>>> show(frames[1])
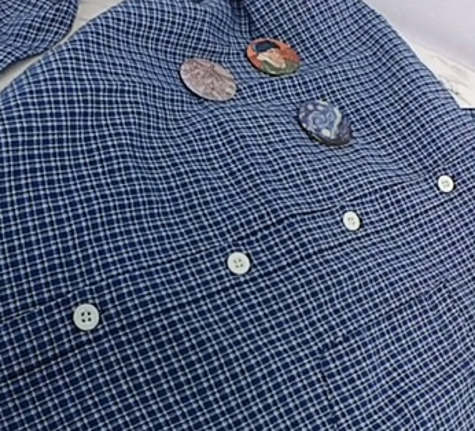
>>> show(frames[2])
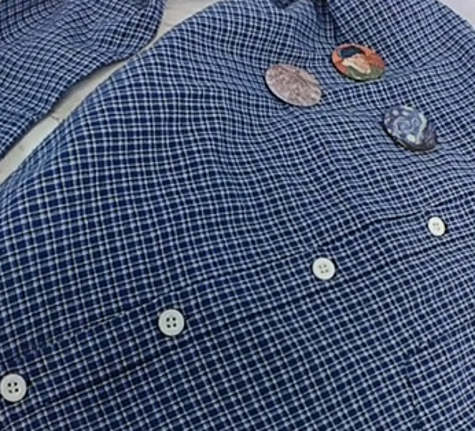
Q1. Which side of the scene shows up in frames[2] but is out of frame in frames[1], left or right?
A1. left

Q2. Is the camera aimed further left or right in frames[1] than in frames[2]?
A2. right

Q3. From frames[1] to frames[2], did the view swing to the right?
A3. no

